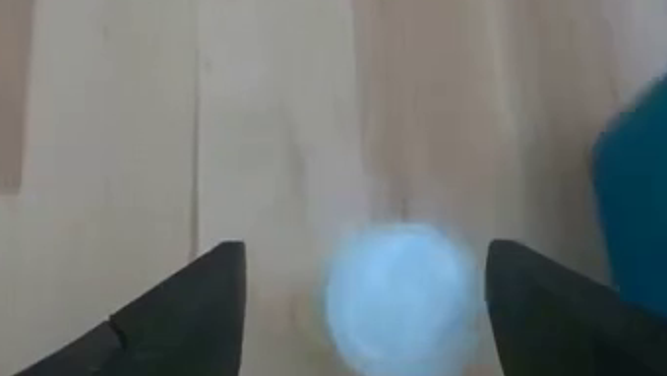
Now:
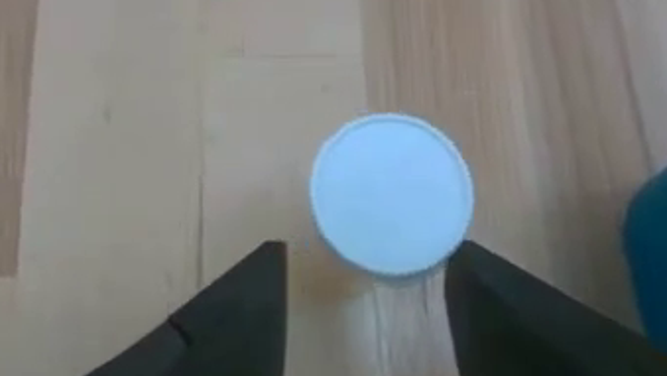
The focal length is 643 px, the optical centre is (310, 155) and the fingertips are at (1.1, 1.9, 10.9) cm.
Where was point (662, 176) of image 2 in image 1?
[625, 103]
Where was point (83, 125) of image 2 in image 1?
[85, 50]
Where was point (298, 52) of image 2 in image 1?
out of view
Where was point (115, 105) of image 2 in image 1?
[115, 32]
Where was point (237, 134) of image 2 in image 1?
[231, 61]
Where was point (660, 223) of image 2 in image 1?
[623, 147]
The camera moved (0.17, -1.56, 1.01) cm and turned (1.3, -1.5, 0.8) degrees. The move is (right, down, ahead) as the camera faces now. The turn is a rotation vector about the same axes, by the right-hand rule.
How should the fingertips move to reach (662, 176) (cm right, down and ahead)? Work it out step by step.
In image 1: (625, 103)
Lens distortion: small
Without the rotation = (625, 103) rotated by (-1.3, 1.5, -0.8) degrees = (645, 113)
Shift in y = 113 − 176 = -63 px
Pixels from centre = 113 − 155 = -42 px
Depth = (focal length × move down − pixels from centre × move ahead) ÷ shift = (643 × (-1.56) − (-42) × 1.01) ÷ (-63) = (-1003.08 − (-42.42)) ÷ (-63) = -960.66 ÷ (-63) = 15.2 cm
Right of the camera = (x − centre x) × depth ÷ focal length = (662 − 310) × 15.2 ÷ 643 = 8.3 cm
Down from the camera = (y − centre y) × depth ÷ focal length = (176 − 155) × 15.2 ÷ 643 = 0.5 cm
From the fingertips = (right, down, depth) − fingertips = (8.3, 0.5, 15.2) − (1.1, 1.9, 10.9) = (7.2, -1.4, 4.3) cm
Between the fingers? no
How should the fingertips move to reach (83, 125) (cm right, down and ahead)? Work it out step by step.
In image 1: (85, 50)
Lens distortion: small
Without the rotation = (85, 50) rotated by (-1.3, 1.5, -0.8) degrees = (103, 69)
Shift in y = 69 − 125 = -56 px
Pixels from centre = 69 − 155 = -86 px
Depth = (focal length × move down − pixels from centre × move ahead) ÷ shift = (643 × (-1.56) − (-86) × 1.01) ÷ (-56) = (-1003.08 − (-86.86)) ÷ (-56) = -916.22 ÷ (-56) = 16.4 cm
Right of the camera = (x − centre x) × depth ÷ focal length = (83 − 310) × 16.4 ÷ 643 = -5.8 cm
Down from the camera = (y − centre y) × depth ÷ focal length = (125 − 155) × 16.4 ÷ 643 = -0.8 cm
From the fingertips = (right, down, depth) − fingertips = (-5.8, -0.8, 16.4) − (1.1, 1.9, 10.9) = (-6.9, -2.7, 5.5) cm
Between the fingers? no
